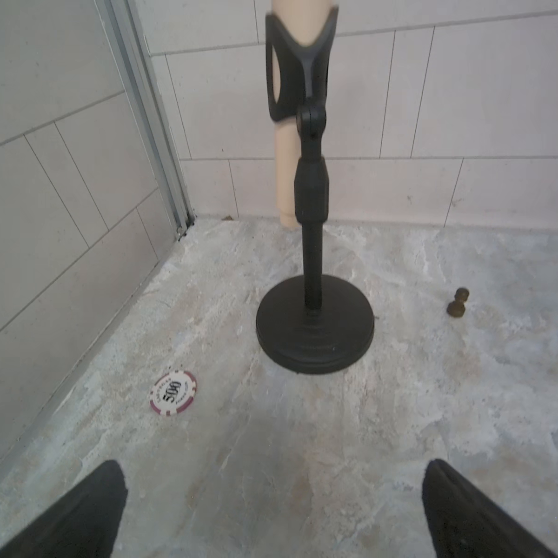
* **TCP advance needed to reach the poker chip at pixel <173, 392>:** 14.0 cm
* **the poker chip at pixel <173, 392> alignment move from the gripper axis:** left 8.7 cm and down 10.3 cm
